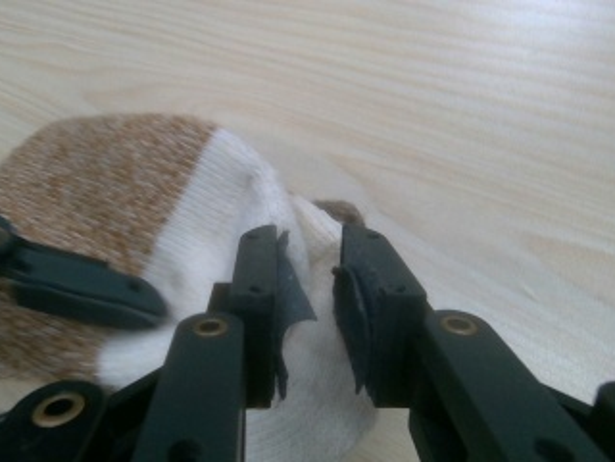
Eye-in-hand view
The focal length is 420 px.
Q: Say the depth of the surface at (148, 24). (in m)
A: Roughly 0.246 metres.
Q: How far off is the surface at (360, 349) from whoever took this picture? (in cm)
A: That's 8.4 centimetres.
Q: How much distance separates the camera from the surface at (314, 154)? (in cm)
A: Estimated at 19.1 centimetres.
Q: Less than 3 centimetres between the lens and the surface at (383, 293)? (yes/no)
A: No
